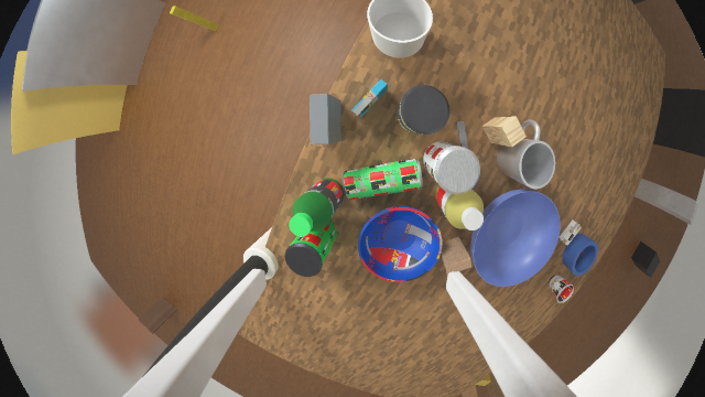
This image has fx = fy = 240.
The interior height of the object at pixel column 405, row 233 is 5.1 cm.
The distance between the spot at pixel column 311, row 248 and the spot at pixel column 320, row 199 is 8.3 cm.
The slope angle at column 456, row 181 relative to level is 0 degrees.
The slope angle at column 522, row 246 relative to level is 35 degrees.
